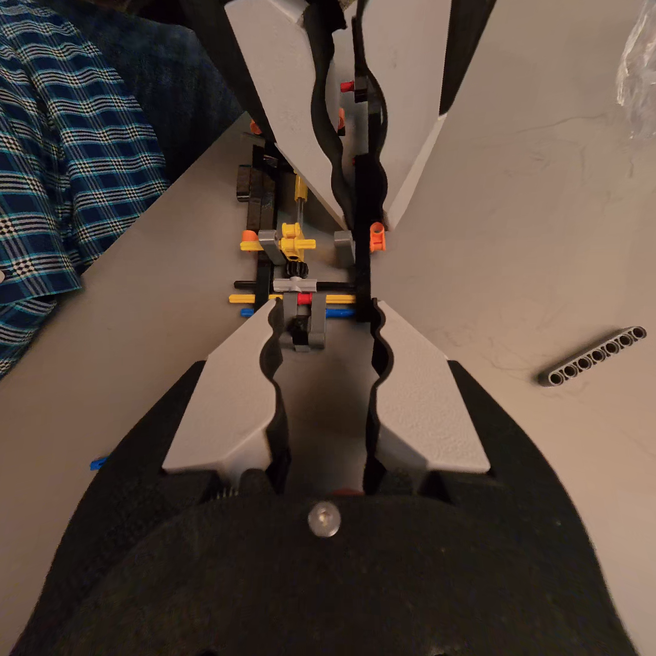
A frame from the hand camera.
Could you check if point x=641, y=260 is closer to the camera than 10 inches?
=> yes
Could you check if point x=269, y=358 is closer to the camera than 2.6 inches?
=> no
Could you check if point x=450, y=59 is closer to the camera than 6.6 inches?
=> yes
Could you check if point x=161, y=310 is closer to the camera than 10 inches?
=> yes
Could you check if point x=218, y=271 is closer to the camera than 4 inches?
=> no
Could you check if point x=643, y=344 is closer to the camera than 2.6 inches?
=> no
